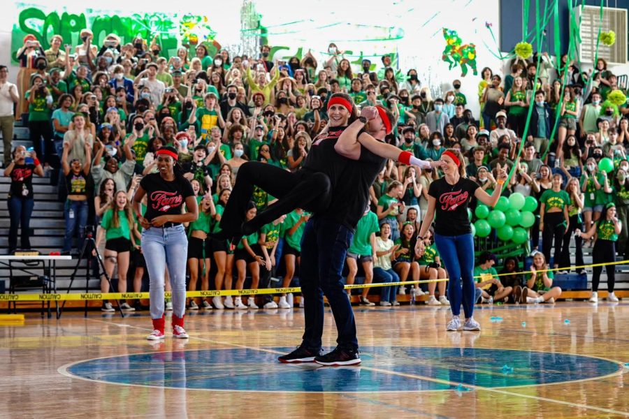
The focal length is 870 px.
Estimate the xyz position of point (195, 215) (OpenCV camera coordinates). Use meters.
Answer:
(-1.12, 0.06, 8.20)

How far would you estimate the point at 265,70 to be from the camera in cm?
1898

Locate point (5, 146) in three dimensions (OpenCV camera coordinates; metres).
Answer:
(-5.59, -1.14, 15.70)

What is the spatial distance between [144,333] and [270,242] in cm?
578

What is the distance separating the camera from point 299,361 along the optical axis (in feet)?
20.5

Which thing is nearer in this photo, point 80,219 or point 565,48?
point 80,219

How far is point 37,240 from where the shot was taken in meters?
14.8

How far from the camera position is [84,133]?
48.4 feet

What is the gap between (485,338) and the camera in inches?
330

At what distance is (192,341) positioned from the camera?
820cm

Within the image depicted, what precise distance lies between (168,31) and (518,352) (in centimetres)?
1644

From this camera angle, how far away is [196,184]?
13992 mm

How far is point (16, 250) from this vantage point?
13.5m

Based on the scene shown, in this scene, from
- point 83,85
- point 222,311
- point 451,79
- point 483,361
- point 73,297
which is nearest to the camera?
point 483,361

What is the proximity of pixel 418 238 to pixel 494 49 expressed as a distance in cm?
1727

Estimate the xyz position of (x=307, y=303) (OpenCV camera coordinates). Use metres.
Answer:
(-0.05, 0.69, 6.41)

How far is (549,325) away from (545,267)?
6710 mm

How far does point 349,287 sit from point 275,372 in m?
8.62

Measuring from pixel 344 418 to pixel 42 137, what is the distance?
13274 mm

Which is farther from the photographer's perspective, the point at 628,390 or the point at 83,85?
the point at 83,85

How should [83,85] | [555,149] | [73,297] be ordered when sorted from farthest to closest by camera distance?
[555,149], [83,85], [73,297]

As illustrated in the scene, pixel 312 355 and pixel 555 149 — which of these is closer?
pixel 312 355

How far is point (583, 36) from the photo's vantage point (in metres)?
27.1
